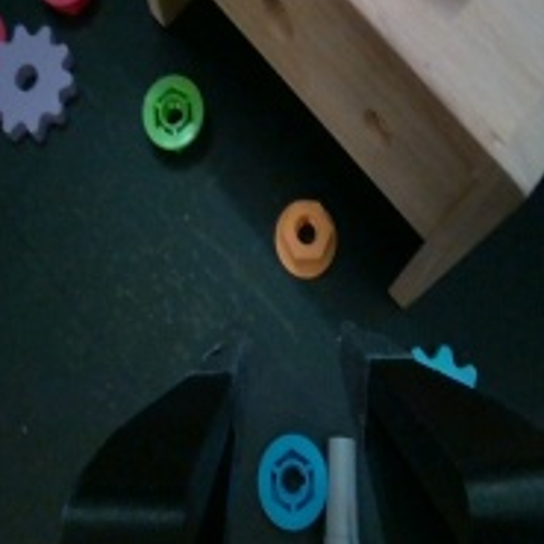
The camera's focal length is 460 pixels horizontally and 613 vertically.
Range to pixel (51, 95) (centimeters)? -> 27.3
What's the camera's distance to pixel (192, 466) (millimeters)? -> 79
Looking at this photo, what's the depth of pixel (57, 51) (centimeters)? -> 27.8
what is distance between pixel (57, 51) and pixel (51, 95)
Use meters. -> 0.021
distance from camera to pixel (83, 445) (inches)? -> 9.6
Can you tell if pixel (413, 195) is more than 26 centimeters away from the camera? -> no
